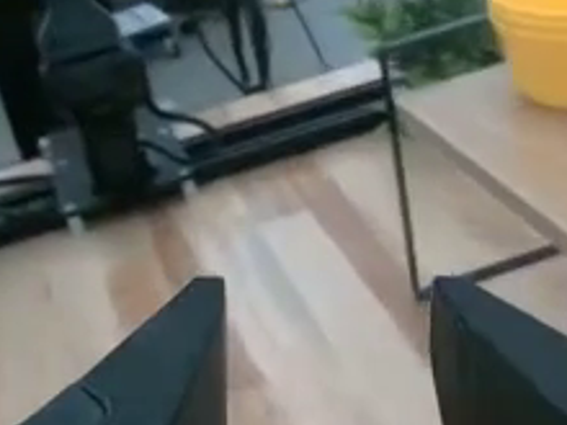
<question>So how far away from us is the surface at [3, 245] in this picture? Tell me briefly.</question>
<answer>The range from the camera to the surface at [3, 245] is 74.9 centimeters.</answer>
<question>How far off is the surface at [462, 189] from whoever took this picture? Tell me briefly.</question>
<answer>In this image, the depth of the surface at [462, 189] is roughly 68.9 centimeters.</answer>
<question>Estimate the distance that separates the surface at [3, 245] and the surface at [356, 240]. Tell me briefly.</question>
<answer>Taking depth into account, the surface at [3, 245] and the surface at [356, 240] are 32.4 centimeters apart.</answer>
<question>Please tell me the depth of the surface at [259, 148] as seen from the camera. Tell me briefly.</question>
<answer>In camera coordinates, the surface at [259, 148] has a depth of 79.5 centimeters.</answer>
<question>is the surface at [356, 240] nearer to camera compared to the surface at [503, 27]
Yes or no?</question>
<answer>No.</answer>
<question>If I drew a straight line from the surface at [503, 27] to the surface at [259, 148], how long would it be? Tell me briefly.</question>
<answer>distance from the surface at [503, 27] to the surface at [259, 148] is roughly 38.2 centimeters</answer>
<question>Tell me the distance between the surface at [416, 173] and the surface at [462, 189]. Tell me briefly.</question>
<answer>The surface at [416, 173] and the surface at [462, 189] sit about 5.1 centimeters from each other.</answer>
